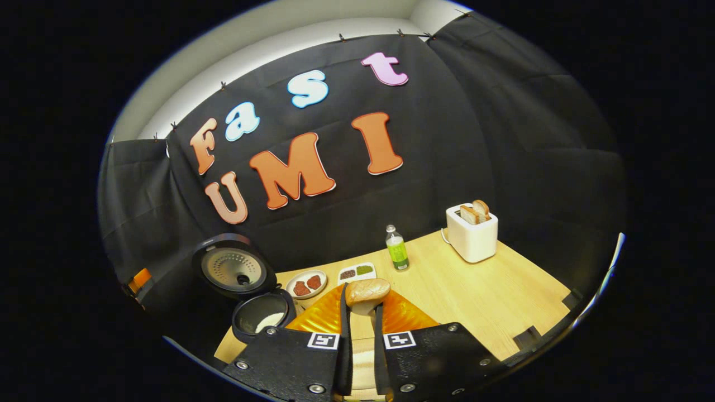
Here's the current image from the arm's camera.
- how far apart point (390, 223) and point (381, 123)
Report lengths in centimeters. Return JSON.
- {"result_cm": 52.3}
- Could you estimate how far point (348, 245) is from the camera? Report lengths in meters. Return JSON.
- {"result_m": 0.873}
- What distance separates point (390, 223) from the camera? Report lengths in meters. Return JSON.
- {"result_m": 0.836}
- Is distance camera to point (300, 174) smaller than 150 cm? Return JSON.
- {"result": true}
